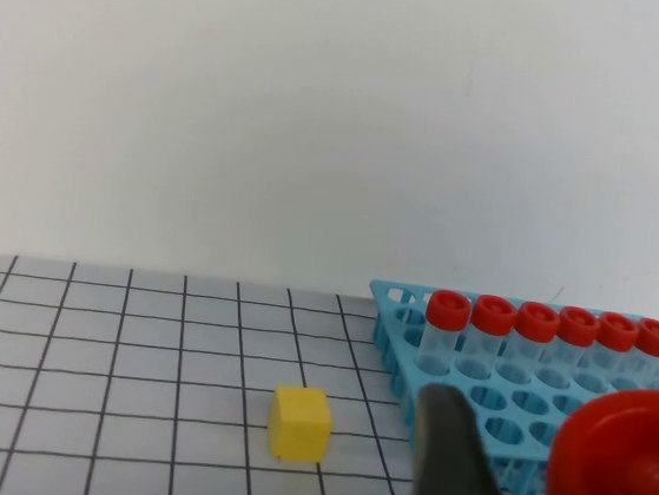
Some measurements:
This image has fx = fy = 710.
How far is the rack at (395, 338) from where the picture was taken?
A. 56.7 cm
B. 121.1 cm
A. 56.7 cm
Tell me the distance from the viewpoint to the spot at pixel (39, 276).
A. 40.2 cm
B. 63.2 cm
B. 63.2 cm
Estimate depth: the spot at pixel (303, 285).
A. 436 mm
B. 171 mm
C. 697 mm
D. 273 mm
C. 697 mm
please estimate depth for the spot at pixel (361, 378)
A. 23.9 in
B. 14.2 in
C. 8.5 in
A. 23.9 in
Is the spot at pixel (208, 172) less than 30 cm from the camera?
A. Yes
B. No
B. No
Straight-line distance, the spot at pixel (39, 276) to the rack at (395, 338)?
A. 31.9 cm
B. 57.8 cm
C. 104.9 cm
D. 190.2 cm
A. 31.9 cm
